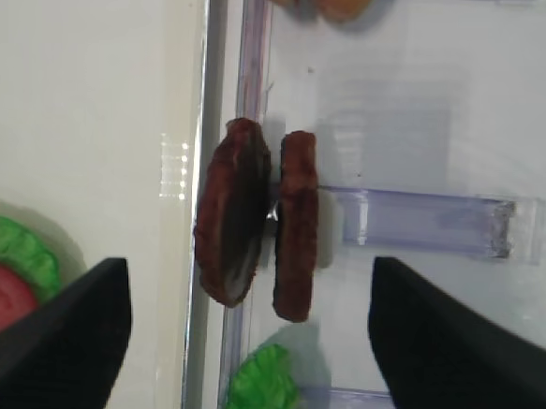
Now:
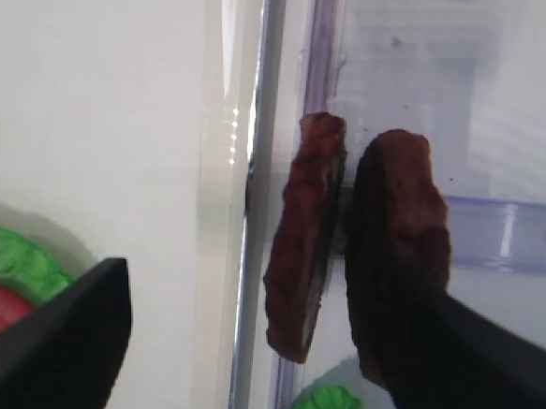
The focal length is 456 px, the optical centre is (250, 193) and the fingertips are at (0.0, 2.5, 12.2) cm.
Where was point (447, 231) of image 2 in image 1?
[315, 192]
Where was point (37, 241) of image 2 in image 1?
[28, 226]
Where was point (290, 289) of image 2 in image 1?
[209, 235]
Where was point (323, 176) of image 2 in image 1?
[234, 158]
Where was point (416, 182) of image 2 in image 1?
[298, 161]
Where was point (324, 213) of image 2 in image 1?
[235, 184]
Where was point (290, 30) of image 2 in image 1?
[229, 62]
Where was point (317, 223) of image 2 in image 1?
[228, 189]
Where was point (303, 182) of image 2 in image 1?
[220, 162]
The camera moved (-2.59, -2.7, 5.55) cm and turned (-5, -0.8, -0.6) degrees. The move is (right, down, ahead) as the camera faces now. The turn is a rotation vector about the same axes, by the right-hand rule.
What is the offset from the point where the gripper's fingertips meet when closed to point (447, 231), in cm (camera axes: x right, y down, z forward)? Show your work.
Same point in image 1: (315, 192)
Lens distortion: small
With the camera's turn undone = (315, 192) rotated by (5, 0.8, 0.6) degrees = (322, 153)
Shift in x = 322 - 447 = -125 px
Pixels from centre = 322 - 250 = 72 px
Depth = (focal length × move right - pixels from centre × move ahead) / shift = (456 × (-2.59) - 72 × 5.55) / (-125) = (-1181.04 - 399.6) / (-125) = -1580.64 / (-125) = 12.6 cm
Right of the camera = (x - centre x) × depth / focal length = (447 - 250) × 12.6 / 456 = 5.4 cm
Down from the camera = (y - centre y) × depth / focal length = (231 - 193) × 12.6 / 456 = 1.1 cm
Offset = (right, down, depth) - fingertips = (5.4, 1.1, 12.6) - (0.0, 2.5, 12.2) = (5.4, -1.4, 0.4) cm
Between the fingers? no
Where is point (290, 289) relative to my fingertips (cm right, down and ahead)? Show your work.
Same point in image 1: (209, 235)
Lens distortion: small
With the camera's turn undone = (209, 235) rotated by (5, 0.8, 0.6) degrees = (215, 195)
Shift in y = 195 - 289 = -94 px
Pixels from centre = 195 - 193 = 2 px
Depth = (focal length × move down - pixels from centre × move ahead) / shift = (456 × (-2.7) - 2 × 5.55) / (-94) = (-1231.2 - 11.1) / (-94) = -1242.3 / (-94) = 13.2 cm
Right of the camera = (x - centre x) × depth / focal length = (290 - 250) × 13.2 / 456 = 1.2 cm
Down from the camera = (y - centre y) × depth / focal length = (289 - 193) × 13.2 / 456 = 2.8 cm
Offset = (right, down, depth) - fingertips = (1.2, 2.8, 13.2) - (0.0, 2.5, 12.2) = (1.2, 0.3, 1.0) cm
Between the fingers? maybe
